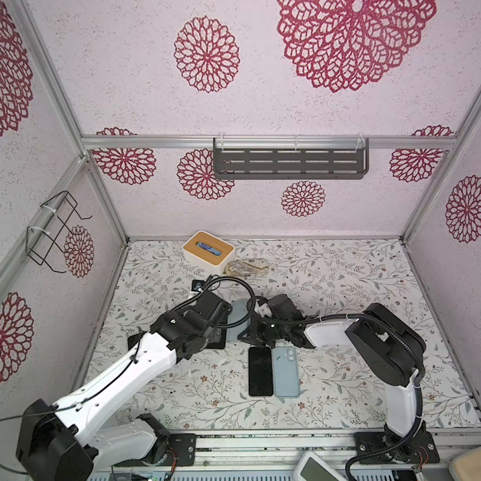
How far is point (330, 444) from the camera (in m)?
0.778
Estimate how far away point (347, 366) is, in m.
0.901
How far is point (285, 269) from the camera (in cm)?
114.0
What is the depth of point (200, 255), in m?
1.101
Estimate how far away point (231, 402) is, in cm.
83.5
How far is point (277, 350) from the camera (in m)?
0.930
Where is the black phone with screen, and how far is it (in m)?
(261, 374), 0.871 m
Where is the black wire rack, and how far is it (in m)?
(40, 242), 0.739 m
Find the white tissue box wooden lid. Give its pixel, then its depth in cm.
(203, 251), 112.0 cm
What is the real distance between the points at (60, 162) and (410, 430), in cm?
112.4
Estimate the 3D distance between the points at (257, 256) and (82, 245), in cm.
61.6
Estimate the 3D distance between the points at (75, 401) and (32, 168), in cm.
62.8
